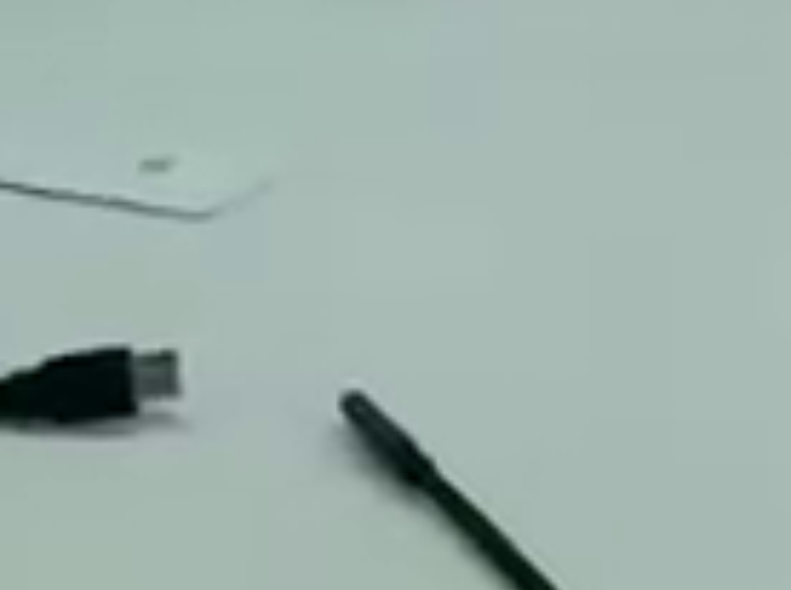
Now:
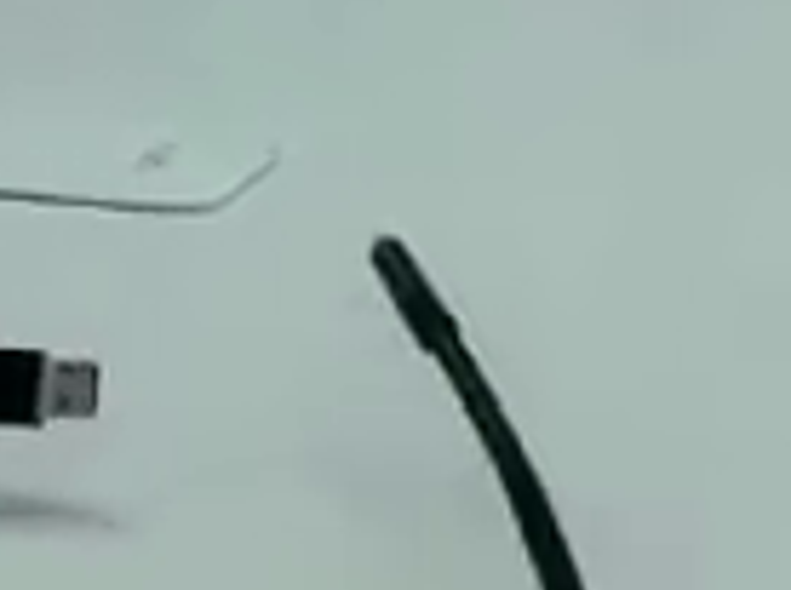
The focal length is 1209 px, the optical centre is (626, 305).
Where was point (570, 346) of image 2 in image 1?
[554, 356]
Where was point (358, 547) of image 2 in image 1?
[378, 514]
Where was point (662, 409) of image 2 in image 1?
[638, 413]
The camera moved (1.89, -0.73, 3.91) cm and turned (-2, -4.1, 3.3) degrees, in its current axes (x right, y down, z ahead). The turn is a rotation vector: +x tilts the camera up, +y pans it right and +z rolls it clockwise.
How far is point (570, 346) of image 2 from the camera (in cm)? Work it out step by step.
Match in image 1: (554, 356)
Lens distortion: small
With the camera's turn undone = (554, 356) rotated by (2, 4.1, -3.3) degrees = (642, 315)
Disparity in x = 642 - 570 = 72 px
Pixels from centre = 642 - 626 = 16 px
Depth = (focal length * move right - pixels from centre * move ahead) / disparity = (1209 * 1.89 - 16 * 3.91) / 72 = (2285.01 - 62.56) / 72 = 2222.45 / 72 = 30.9 cm
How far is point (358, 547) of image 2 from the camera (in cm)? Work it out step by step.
Match in image 1: (378, 514)
Lens distortion: too large to triangulate
Estimated depth ~ 23.2 cm
